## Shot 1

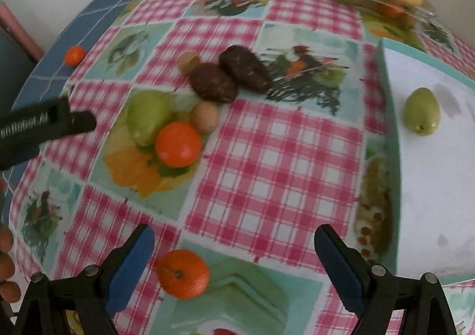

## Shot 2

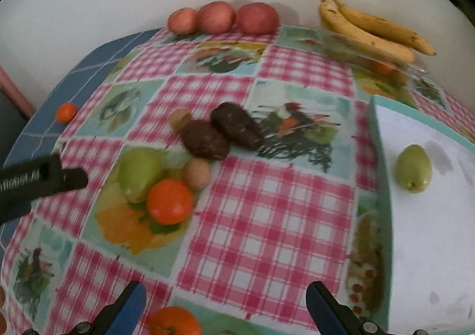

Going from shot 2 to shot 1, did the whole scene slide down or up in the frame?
up
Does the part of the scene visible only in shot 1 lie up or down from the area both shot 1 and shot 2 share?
down
